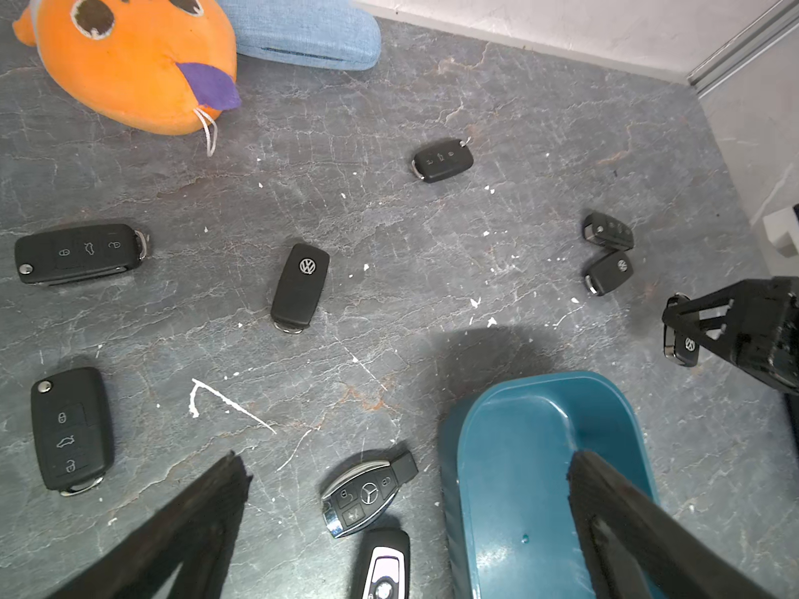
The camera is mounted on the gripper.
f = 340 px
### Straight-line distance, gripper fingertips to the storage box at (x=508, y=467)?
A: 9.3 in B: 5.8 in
A

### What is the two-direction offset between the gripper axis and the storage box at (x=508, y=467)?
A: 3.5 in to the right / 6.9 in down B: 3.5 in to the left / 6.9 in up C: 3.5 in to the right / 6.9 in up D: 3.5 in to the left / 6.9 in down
A

